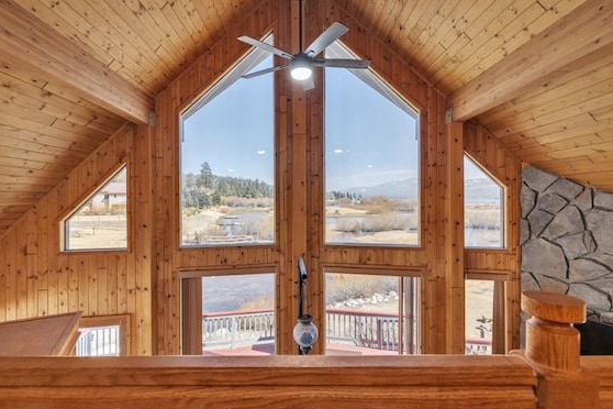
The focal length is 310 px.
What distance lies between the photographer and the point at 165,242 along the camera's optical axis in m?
4.40

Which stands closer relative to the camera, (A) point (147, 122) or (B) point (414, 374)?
(B) point (414, 374)

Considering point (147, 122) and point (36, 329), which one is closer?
point (36, 329)

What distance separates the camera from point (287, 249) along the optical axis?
473cm

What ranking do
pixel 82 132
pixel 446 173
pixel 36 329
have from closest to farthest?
pixel 36 329 < pixel 82 132 < pixel 446 173

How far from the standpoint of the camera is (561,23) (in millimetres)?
2527

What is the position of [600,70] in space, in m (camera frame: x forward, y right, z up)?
(2.73, 2.51, 1.14)

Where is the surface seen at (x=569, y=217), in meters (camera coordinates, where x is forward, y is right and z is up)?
(4.28, 3.51, -0.17)

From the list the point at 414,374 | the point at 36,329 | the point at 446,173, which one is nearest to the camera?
the point at 414,374

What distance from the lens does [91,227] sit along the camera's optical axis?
170 inches

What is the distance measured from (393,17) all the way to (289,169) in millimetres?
2451

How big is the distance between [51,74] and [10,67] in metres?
0.36

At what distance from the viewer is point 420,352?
4.59 metres

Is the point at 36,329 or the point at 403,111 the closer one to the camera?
the point at 36,329

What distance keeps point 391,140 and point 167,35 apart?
3.34 m

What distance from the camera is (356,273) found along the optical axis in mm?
4755

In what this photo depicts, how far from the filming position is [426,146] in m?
4.65

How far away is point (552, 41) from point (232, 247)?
4.24 metres

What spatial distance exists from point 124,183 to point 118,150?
0.48 meters

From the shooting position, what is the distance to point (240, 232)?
4.71m

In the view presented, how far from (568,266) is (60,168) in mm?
6900

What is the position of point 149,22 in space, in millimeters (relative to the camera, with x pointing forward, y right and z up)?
(3072, -1606, 1862)

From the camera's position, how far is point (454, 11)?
3.17 metres
